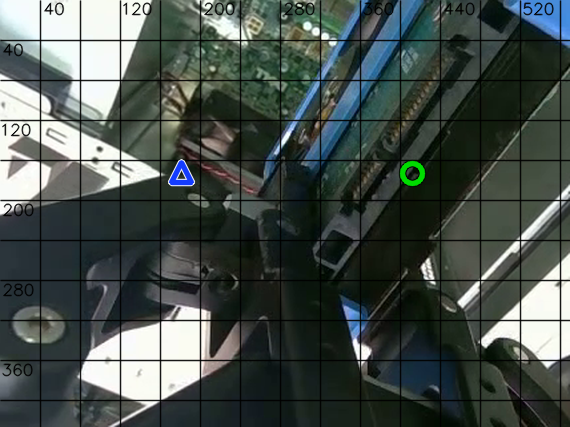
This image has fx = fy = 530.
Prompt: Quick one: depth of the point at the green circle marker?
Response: about 4.9 inches

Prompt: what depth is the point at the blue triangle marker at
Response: about 12.0 inches

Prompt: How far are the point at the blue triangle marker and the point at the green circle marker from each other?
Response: about 7.9 inches

